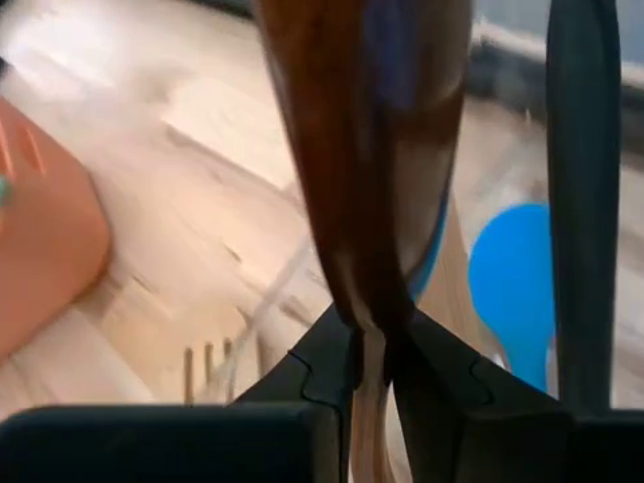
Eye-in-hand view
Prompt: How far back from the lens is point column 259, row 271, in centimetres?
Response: Approximately 24.1cm

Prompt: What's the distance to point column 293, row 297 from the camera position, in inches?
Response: Approximately 9.0in

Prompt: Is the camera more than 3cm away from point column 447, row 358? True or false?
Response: True

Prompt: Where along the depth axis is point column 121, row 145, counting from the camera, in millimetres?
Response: Approximately 320mm

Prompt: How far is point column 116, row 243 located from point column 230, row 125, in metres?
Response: Approximately 0.107m

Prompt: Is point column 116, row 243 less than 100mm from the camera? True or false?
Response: False

